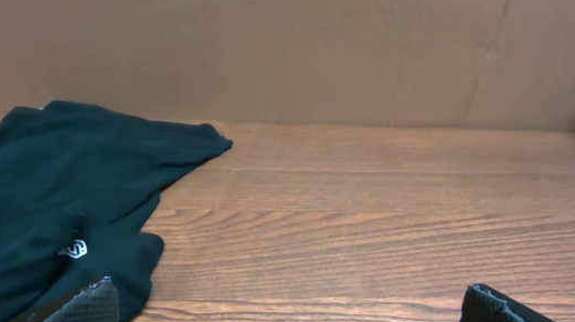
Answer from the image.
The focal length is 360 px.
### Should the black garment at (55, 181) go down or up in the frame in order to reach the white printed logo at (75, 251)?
Down.

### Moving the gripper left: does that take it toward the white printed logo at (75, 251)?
Yes.

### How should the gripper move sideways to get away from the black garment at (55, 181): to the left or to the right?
Right.

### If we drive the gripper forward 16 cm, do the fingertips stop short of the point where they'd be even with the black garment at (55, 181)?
Yes.

